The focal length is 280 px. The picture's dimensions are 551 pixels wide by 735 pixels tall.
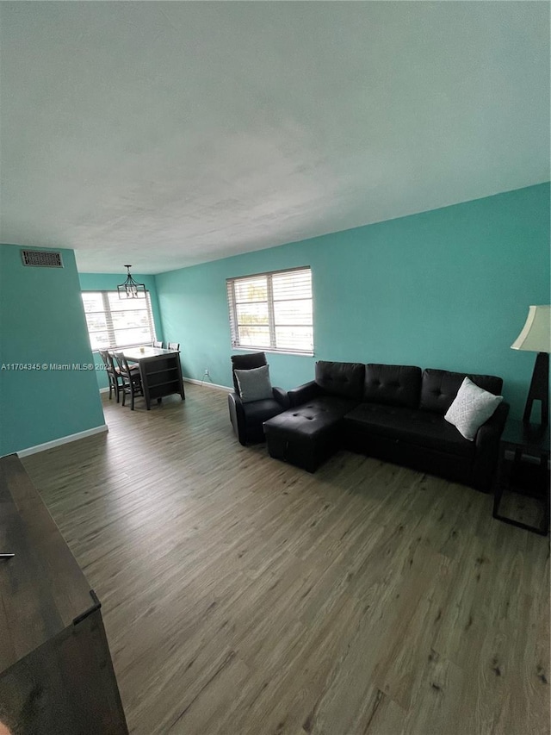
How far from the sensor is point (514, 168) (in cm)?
209

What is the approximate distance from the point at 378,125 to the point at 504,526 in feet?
8.98

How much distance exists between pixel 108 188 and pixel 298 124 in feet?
4.77

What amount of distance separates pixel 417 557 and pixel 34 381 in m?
4.54

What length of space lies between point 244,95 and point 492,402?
2701 millimetres

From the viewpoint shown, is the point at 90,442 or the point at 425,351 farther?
the point at 90,442

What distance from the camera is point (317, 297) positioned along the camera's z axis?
4.11 meters

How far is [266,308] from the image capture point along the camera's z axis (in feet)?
16.2

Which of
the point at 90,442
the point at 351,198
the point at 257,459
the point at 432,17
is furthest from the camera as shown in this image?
the point at 90,442

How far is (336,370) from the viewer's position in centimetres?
369

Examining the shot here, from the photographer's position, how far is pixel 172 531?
7.26 ft

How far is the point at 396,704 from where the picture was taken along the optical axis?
3.91 feet

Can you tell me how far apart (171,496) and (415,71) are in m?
3.22

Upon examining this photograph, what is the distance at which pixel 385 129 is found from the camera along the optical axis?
60.2 inches

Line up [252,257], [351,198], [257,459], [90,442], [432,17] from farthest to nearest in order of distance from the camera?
[252,257]
[90,442]
[257,459]
[351,198]
[432,17]

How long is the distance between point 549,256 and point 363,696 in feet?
10.9

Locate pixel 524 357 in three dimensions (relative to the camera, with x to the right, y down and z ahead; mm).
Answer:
(2360, -98, 2666)

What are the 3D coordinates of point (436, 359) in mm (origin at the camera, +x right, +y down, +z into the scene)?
(1835, -88, 3201)

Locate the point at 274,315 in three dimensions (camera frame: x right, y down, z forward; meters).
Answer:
(-0.02, -0.89, 4.85)

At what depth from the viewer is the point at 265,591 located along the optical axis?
66.6 inches

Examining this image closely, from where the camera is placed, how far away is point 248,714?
1184mm

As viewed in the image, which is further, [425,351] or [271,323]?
[271,323]

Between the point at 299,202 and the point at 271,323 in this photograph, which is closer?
the point at 299,202
